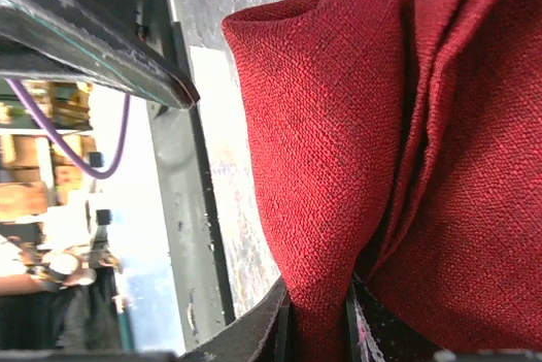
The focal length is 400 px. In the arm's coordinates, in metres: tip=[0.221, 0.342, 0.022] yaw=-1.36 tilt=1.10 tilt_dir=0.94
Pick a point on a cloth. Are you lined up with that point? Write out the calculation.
Cloth: at (452, 129)
Going straight down, the gripper lands at: (352, 275)
Offset right in the picture ≈ 0.049 m
Offset up in the picture ≈ 0.052 m
Picture right, in the arm's axes = (cos(yaw), sin(yaw)) = (cos(-1.36), sin(-1.36)) = (0.209, -0.978)
Picture up, in the arm's axes = (-sin(yaw), cos(yaw)) = (0.978, 0.209)
Move = offset right · picture right + offset up · picture up = 0.049 · (0.209, -0.978) + 0.052 · (0.978, 0.209) = (0.061, -0.037) m
Goal = tip + move = (0.221, 0.342) + (0.061, -0.037) = (0.282, 0.305) m
Distance to move = √(0.061² + (-0.037)²) = 0.071 m
Lined up (within 0.02 m)? 0.071 ≥ 0.02, so no
